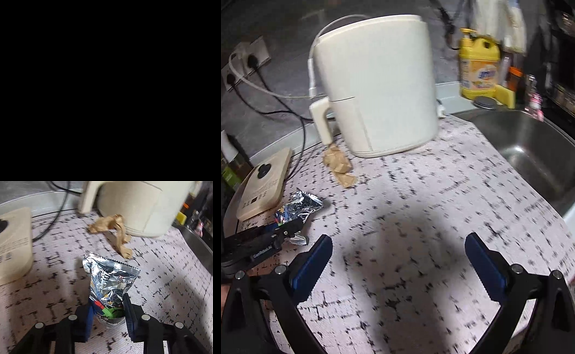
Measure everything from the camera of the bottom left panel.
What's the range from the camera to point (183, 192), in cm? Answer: 17.3 centimeters
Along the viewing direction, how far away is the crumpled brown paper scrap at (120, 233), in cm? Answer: 19.6 centimeters
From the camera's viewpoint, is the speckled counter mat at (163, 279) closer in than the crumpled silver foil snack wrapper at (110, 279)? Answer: no
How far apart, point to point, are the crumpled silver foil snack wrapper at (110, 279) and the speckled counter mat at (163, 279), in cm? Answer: 14.2 centimeters
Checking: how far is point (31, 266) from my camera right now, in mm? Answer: 157 millimeters
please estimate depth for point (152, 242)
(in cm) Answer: 27.7 centimeters
